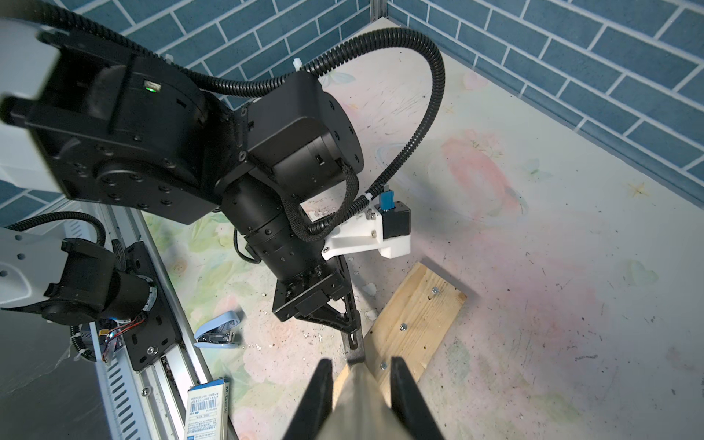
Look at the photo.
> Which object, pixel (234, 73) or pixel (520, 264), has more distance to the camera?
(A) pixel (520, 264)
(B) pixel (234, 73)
B
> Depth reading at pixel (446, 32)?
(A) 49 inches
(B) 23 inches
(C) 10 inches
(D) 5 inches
B
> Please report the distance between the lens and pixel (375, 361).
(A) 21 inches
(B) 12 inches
B
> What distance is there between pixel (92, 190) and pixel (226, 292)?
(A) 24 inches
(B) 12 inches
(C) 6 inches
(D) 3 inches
B
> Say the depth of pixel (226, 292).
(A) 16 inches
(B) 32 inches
A
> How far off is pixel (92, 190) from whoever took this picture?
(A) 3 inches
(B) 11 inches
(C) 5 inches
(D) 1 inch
C
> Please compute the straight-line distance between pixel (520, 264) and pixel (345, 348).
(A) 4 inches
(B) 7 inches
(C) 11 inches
C
